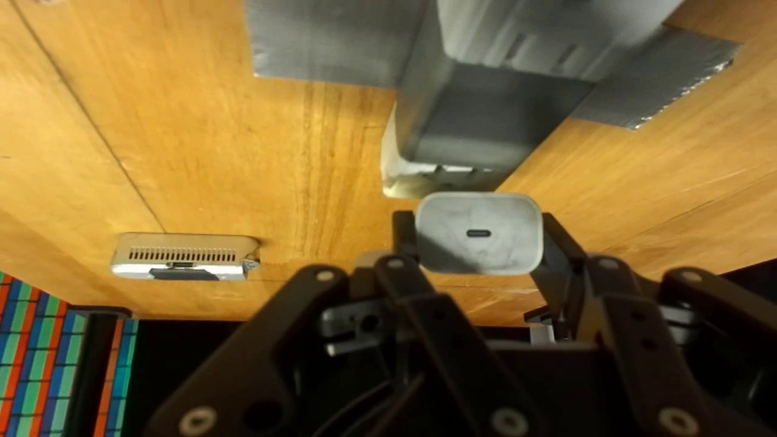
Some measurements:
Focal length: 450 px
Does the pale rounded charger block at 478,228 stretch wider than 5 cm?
no
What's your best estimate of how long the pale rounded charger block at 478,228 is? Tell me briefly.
close to 4.1 cm
